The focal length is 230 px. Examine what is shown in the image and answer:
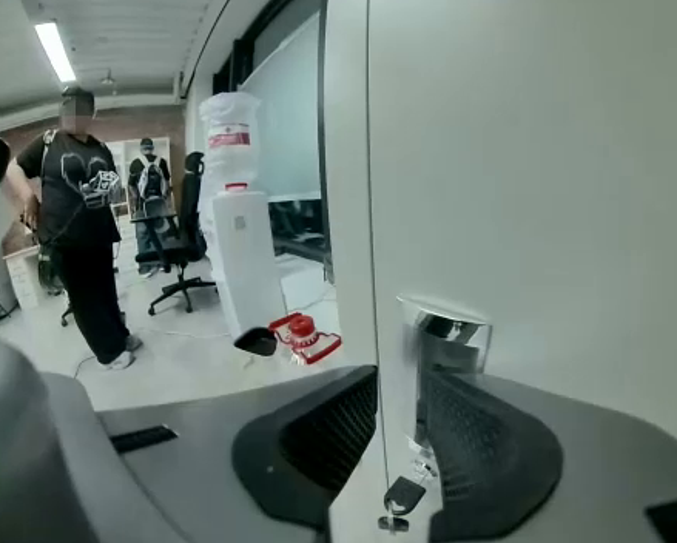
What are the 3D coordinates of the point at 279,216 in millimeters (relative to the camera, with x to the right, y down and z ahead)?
(-546, -491, 2140)

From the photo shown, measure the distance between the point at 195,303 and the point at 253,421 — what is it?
2.272 meters

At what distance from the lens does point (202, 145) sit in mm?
2842

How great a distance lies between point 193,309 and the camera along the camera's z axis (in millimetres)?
1860

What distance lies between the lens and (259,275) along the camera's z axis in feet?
4.009

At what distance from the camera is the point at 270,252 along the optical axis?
123.3cm

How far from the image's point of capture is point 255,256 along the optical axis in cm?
118.7

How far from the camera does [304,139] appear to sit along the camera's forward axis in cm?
140.1

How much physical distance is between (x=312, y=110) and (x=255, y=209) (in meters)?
0.725

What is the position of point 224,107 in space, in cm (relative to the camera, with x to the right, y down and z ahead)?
(-57.7, -74.2, 94.4)

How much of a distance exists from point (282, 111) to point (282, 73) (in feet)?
1.008

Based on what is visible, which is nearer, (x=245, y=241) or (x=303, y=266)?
(x=245, y=241)

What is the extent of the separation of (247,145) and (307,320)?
95.2 centimetres

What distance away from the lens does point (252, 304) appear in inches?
48.18

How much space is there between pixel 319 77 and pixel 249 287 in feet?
3.696

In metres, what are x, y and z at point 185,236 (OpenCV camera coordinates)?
(-1.247, -0.256, 1.813)

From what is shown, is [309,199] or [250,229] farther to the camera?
[309,199]

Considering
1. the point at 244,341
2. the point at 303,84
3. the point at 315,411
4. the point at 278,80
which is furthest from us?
the point at 278,80

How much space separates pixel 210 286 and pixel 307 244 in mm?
1043

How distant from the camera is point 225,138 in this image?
98.9cm

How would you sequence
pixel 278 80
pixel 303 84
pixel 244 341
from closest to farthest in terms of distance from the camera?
pixel 244 341 < pixel 303 84 < pixel 278 80

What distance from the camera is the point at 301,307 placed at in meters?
1.191

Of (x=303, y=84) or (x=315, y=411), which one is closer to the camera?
(x=315, y=411)
